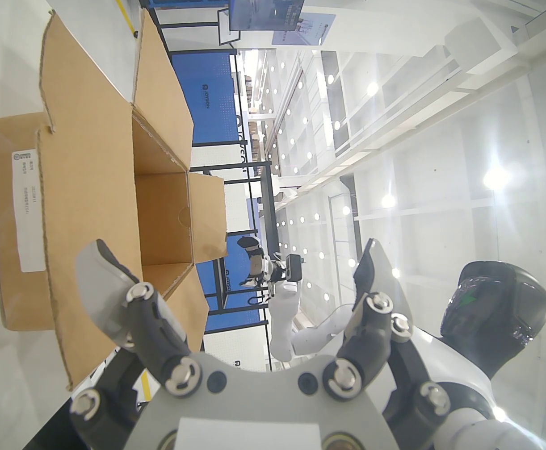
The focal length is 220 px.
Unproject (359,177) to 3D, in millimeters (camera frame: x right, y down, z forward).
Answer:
(2040, -1122, 5143)

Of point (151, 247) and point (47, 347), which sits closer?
point (47, 347)

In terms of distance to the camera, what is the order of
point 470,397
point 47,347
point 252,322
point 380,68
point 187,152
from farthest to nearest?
point 380,68 > point 252,322 > point 187,152 > point 470,397 > point 47,347

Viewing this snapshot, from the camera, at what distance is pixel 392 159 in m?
4.517

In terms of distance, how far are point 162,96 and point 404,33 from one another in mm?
4012

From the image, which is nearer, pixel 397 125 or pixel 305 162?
pixel 397 125

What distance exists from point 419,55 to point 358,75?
1.332 meters

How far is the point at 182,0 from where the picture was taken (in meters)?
2.247

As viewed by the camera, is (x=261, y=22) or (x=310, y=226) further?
(x=310, y=226)

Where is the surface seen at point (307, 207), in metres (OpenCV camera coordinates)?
(1.043, -0.517, 6.557)

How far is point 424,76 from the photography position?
3.625 m

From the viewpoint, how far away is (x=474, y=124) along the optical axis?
3.507 meters

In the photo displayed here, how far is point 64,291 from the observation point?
11.0cm

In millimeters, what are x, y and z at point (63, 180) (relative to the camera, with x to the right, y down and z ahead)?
(-125, -27, 117)

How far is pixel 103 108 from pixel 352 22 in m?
3.681

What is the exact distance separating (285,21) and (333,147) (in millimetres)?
3431

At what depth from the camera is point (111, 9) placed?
5.310 ft

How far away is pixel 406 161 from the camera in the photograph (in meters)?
4.360

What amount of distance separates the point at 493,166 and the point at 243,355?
498.3cm

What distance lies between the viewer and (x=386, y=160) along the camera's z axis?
462.1cm

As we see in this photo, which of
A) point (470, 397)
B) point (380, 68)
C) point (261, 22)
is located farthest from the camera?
point (380, 68)

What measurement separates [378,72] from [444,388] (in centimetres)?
522.0

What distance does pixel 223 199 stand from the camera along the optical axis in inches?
24.41
